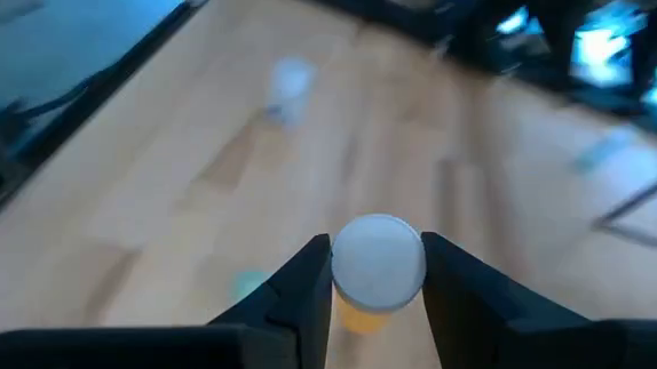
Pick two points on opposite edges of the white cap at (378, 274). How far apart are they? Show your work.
True size ≈ 2.5 cm
Opposite edges: (378, 214), (378, 312)
Size in pixels = 312 - 214 = 98 px
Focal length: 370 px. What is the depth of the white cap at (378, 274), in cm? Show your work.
Depth = focal length × true size / size in pixels = 370 × 2.5 / 98 = 9.4 cm
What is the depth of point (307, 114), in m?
0.385
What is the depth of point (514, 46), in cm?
54.0
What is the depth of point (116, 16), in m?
0.390
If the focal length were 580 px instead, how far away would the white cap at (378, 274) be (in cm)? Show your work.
Depth = focal length × true size / size in pixels = 580 × 2.5 / 98 = 14.8 cm
